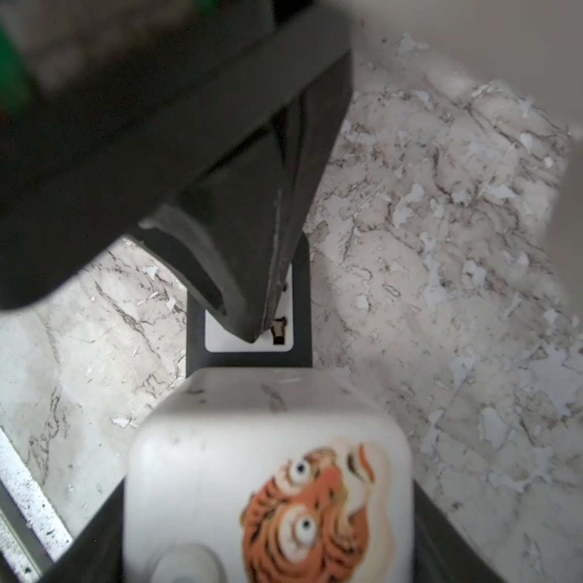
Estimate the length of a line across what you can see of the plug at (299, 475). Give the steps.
Physical span: about 5.4 cm
Edge pixels: (127, 475), (411, 475)
Span in pixels = 411 - 127 = 284 px
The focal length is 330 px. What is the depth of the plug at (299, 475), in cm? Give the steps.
Distance = focal length * physical span / span in pixels = 330 * 5.4 / 284 = 6.3 cm
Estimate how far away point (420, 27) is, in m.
0.17
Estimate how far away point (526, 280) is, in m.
0.15
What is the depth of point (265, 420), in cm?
6.2
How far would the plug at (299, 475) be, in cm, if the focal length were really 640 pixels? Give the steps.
Distance = focal length * physical span / span in pixels = 640 * 5.4 / 284 = 12.2 cm
